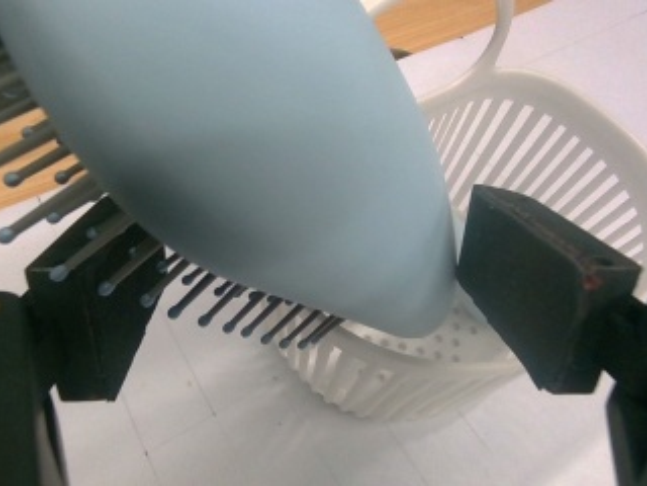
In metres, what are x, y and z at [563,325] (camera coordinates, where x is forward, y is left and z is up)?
(0.081, -0.043, -0.015)

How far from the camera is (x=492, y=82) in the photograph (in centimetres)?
17.4

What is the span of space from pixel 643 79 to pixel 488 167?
0.778ft

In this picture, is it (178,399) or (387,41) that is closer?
(178,399)

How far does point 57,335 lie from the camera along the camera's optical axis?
0.234 ft

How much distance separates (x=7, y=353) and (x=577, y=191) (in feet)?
0.674

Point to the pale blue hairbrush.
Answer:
[249, 152]

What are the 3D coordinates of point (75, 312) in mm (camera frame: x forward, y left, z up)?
(71, 42, -12)

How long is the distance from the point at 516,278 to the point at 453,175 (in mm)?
128

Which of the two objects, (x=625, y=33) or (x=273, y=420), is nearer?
(x=273, y=420)

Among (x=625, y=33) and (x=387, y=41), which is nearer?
(x=387, y=41)

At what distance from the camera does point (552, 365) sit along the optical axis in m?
0.084

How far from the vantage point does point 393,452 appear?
18.4 centimetres

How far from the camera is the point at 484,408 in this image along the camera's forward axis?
199 millimetres

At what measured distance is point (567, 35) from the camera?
37.2 centimetres

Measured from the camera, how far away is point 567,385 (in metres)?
0.084

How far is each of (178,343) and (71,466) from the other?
62 mm

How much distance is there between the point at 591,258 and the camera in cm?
8.0
